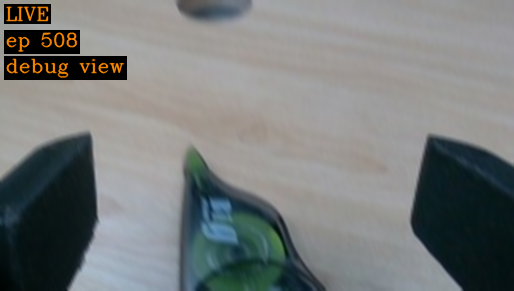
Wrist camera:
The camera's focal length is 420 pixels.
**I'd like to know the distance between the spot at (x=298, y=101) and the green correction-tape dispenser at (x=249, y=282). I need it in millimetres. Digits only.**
105

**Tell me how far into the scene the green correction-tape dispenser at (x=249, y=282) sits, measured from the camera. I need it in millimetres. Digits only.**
132

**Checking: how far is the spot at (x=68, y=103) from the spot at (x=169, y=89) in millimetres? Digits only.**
51

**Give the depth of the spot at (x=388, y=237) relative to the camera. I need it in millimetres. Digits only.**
163

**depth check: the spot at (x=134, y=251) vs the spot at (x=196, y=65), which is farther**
spot at (x=196, y=65)

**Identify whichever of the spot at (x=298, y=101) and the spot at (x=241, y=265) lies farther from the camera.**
spot at (x=298, y=101)

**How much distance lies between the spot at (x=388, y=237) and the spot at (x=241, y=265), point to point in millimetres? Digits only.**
60

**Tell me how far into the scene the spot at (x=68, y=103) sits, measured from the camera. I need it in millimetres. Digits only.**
205

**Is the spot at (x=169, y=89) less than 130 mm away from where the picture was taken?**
No

